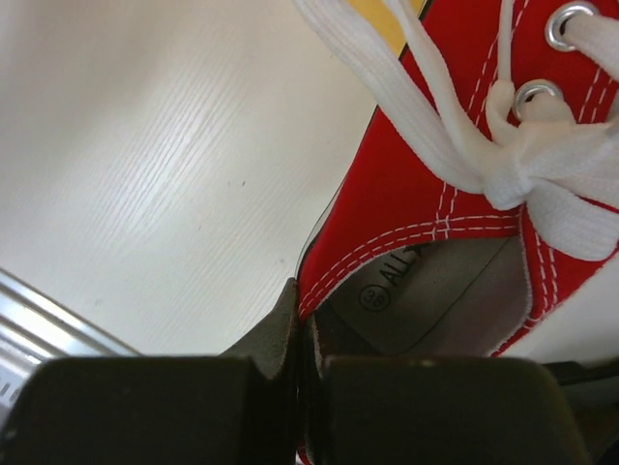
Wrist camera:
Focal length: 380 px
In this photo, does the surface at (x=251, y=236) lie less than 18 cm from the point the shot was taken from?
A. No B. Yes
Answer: A.
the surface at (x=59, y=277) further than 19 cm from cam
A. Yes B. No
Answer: A.
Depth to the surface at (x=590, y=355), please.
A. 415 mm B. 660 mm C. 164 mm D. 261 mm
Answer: A.
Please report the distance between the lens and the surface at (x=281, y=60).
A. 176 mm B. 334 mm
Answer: B.
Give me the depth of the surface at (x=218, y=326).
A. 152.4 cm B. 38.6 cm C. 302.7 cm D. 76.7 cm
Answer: B.
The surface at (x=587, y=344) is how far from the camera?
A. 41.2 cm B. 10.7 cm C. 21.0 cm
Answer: A.
